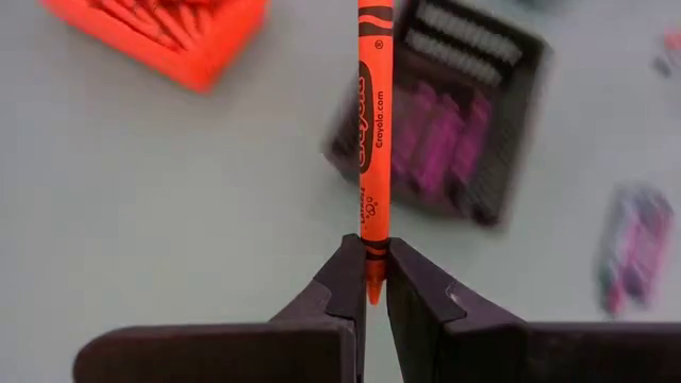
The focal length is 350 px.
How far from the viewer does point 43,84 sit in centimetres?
23.2

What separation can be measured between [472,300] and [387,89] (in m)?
0.053

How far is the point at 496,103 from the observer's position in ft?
0.900

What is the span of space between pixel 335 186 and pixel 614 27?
12.95 inches

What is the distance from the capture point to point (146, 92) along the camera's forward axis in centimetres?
24.4

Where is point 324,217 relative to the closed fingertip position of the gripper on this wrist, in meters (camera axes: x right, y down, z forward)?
(-0.024, -0.004, 0.128)

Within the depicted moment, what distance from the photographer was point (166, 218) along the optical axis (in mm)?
217

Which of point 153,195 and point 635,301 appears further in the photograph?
point 635,301

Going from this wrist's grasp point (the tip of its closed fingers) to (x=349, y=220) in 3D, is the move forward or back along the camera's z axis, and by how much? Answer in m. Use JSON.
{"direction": "forward", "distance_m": 0.130}

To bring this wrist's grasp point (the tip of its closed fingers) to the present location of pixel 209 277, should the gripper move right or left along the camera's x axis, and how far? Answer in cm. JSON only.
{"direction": "left", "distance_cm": 9.2}

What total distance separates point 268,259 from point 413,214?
106 millimetres

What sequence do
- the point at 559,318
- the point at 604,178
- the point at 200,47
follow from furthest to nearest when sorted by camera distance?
the point at 604,178 → the point at 559,318 → the point at 200,47

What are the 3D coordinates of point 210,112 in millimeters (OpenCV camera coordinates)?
(-96, -60, 247)

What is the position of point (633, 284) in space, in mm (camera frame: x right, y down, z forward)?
(221, 68, 259)

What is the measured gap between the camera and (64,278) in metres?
0.196

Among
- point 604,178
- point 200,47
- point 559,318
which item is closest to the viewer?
point 200,47

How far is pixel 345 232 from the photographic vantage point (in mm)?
236

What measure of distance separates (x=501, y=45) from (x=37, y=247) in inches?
13.07

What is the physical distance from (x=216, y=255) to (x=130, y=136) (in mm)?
102

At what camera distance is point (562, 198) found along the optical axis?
0.904ft

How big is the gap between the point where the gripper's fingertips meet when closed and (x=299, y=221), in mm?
130

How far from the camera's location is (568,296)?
0.250 meters

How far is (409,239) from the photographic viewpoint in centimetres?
24.3

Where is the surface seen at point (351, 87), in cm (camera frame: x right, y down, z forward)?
(0.6, -8.6, 27.5)

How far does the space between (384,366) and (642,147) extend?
0.293 metres

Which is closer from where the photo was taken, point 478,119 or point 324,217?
point 324,217

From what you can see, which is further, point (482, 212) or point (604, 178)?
point (604, 178)
